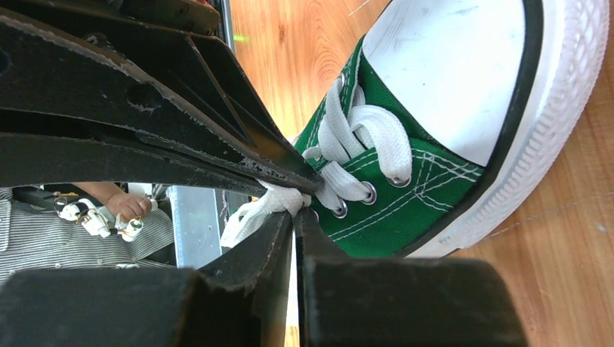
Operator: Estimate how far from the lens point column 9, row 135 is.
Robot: 0.077 m.
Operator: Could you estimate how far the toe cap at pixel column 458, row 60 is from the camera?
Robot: 0.094 m.
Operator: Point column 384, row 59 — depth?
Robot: 0.117 m.
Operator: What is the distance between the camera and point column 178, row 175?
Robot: 0.114 m.
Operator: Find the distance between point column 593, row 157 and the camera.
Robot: 0.101 m.
